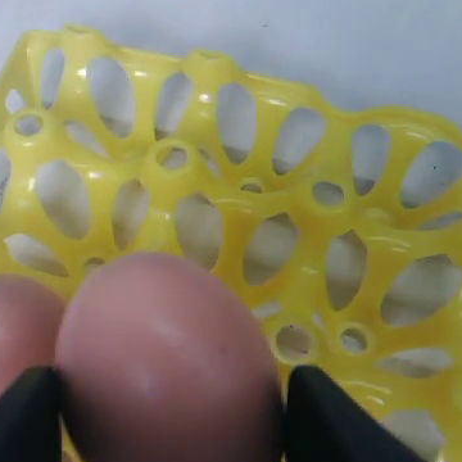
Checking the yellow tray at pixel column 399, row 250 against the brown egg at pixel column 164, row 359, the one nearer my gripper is the brown egg.
